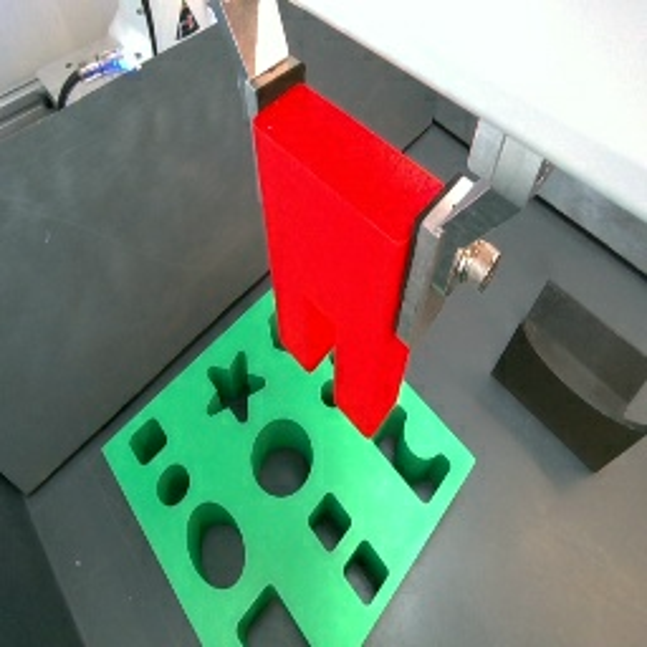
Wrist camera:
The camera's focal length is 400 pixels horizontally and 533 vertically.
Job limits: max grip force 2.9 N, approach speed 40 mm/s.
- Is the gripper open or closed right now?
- It's partly open, with its jaws closed onto an object.
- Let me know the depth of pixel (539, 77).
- That's 0.064m.
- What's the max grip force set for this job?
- 2.9 N
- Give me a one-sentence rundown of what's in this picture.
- A gripper holds a red block with a notched lower end above a green board full of shaped holes, with a dark block off to the right on a grey surface.
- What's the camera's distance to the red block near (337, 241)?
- The red block near (337, 241) sits about 0.132m away.
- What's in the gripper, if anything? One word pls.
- Block
